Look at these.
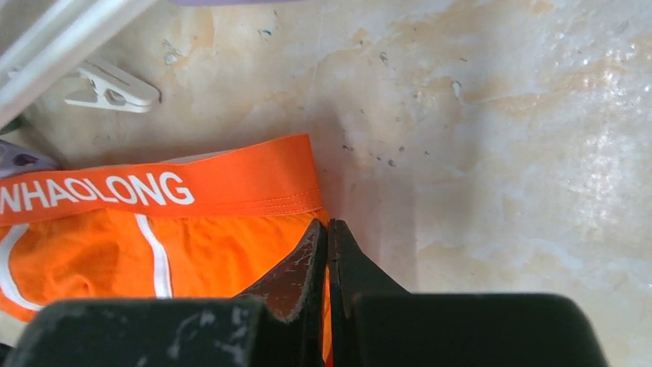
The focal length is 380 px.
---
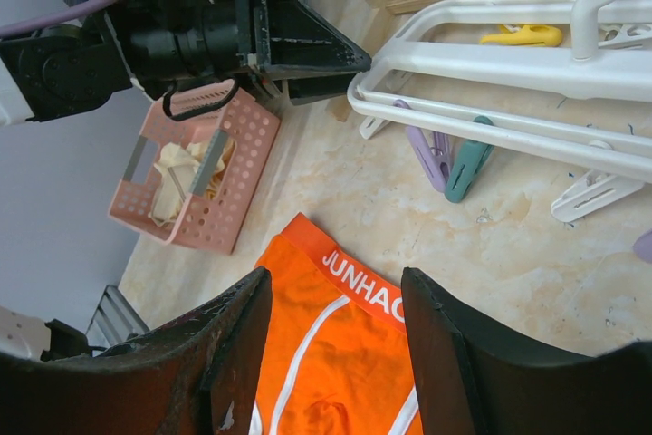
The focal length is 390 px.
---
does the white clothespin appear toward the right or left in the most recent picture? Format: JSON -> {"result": "right"}
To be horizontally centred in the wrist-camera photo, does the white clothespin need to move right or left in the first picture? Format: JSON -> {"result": "right"}
